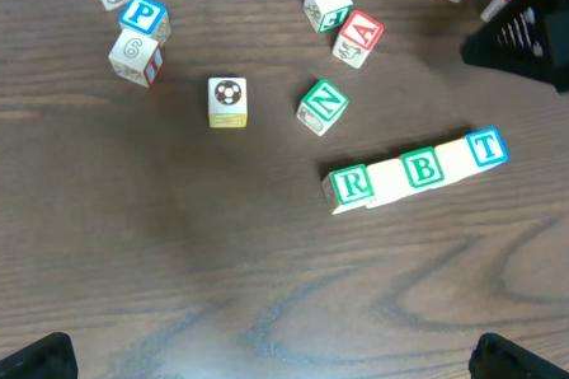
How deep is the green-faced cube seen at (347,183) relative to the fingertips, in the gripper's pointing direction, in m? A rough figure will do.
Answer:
0.23 m
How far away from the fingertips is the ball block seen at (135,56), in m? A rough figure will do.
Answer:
0.30 m
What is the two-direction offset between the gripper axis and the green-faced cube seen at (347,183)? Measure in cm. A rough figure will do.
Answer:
right by 6 cm / down by 5 cm
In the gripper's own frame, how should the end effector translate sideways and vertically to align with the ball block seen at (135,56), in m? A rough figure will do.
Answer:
left by 0.11 m / up by 0.04 m
